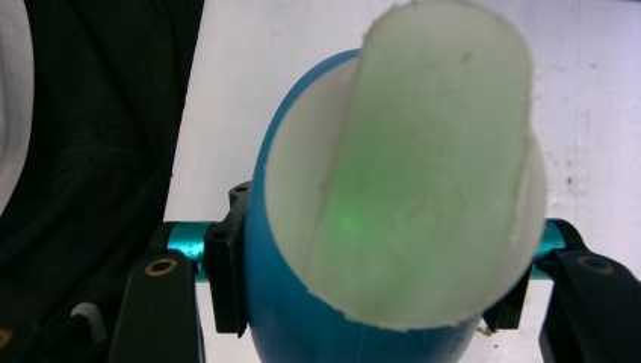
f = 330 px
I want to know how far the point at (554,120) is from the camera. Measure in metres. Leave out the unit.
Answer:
0.247
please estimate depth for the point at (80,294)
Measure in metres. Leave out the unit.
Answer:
0.245
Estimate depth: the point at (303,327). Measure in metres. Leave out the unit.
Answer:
0.070
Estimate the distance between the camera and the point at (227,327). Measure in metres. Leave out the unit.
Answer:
0.082
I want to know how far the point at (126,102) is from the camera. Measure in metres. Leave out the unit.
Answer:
0.280
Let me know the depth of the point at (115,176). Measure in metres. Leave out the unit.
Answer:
0.260
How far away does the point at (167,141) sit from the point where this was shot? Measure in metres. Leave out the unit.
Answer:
0.281
